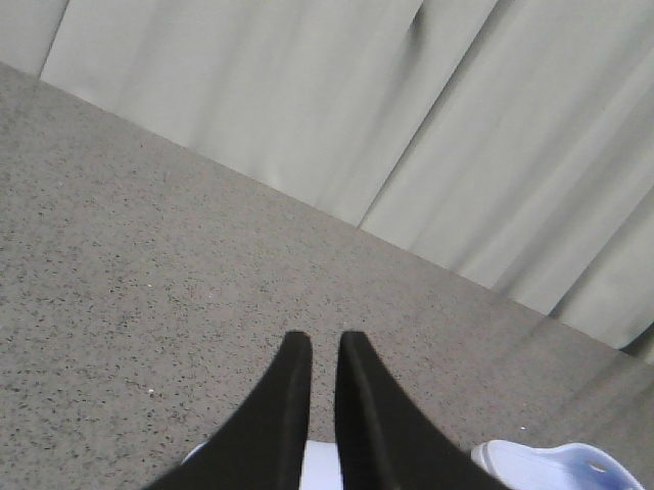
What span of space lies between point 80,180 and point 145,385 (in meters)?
0.226

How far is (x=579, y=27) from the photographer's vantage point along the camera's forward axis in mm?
644

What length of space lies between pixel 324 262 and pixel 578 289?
0.525m

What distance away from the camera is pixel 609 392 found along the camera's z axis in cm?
72.7

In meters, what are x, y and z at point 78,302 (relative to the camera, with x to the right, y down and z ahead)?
(-0.170, 0.053, 0.346)

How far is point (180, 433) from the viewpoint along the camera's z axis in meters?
0.306

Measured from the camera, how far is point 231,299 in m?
0.436

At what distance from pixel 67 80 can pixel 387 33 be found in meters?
0.369

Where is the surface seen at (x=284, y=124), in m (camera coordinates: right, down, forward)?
(-0.055, -0.129, 0.643)

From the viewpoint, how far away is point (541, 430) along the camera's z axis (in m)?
0.539

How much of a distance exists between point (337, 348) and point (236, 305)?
0.333 feet

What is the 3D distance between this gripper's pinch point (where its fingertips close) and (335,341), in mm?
360

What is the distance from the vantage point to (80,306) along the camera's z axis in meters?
0.343

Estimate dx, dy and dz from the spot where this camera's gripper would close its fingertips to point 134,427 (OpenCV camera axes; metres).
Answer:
(-0.111, 0.084, 0.178)

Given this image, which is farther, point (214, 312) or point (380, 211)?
point (380, 211)

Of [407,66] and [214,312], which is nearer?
[214,312]

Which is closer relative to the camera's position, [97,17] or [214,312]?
[214,312]

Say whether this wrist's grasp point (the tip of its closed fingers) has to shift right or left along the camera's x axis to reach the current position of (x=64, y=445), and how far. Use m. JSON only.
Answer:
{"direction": "left", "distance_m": 0.137}

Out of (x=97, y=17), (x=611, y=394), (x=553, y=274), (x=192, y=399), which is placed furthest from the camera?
(x=553, y=274)

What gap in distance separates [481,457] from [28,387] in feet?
1.106

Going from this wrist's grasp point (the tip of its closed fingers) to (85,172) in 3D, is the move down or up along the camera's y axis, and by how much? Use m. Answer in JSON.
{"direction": "up", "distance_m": 0.082}

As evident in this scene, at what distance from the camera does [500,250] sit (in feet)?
2.552

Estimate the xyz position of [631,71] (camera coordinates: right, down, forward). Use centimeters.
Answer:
(39.5, -19.9, 66.3)

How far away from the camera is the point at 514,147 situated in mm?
717

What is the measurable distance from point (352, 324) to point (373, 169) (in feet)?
0.820

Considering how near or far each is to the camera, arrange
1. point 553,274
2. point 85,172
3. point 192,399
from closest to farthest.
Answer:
point 192,399, point 85,172, point 553,274

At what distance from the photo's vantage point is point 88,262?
0.381 meters
